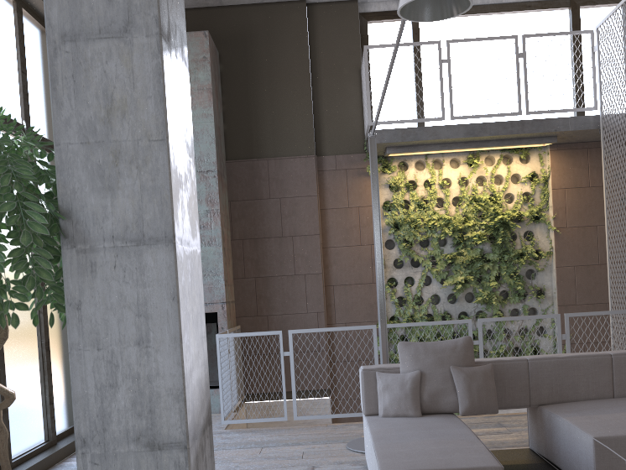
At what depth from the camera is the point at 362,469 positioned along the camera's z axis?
18.1 ft

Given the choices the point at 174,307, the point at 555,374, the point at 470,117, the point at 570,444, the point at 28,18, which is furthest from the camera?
the point at 470,117

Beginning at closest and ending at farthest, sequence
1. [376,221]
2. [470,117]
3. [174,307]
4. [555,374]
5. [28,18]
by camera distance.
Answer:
[174,307], [555,374], [376,221], [28,18], [470,117]

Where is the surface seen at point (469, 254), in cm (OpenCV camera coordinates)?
(205, 27, 968)

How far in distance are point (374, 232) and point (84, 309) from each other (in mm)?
4087

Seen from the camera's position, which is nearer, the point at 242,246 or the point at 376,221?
the point at 376,221

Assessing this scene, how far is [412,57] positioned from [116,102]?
25.7 ft

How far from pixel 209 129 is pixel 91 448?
6.66m

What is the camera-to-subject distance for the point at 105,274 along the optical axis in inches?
102

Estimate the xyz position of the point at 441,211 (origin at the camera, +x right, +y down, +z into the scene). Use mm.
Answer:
(1701, -306, 9802)

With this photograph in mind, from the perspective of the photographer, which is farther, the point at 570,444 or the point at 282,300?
the point at 282,300

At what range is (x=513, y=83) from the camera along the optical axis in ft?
32.6

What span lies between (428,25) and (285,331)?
4426 mm

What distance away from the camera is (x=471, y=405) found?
5.07 metres

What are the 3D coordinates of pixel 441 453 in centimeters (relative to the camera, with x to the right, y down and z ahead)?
(73, 123, 404)

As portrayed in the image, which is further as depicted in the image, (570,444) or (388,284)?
(388,284)

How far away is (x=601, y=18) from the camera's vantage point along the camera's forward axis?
9.96m

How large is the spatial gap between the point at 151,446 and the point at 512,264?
25.8ft

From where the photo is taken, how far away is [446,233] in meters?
9.67

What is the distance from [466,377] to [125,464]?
3143 millimetres

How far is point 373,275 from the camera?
9.62 metres

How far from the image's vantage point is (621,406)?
16.4ft

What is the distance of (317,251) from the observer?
9.54m
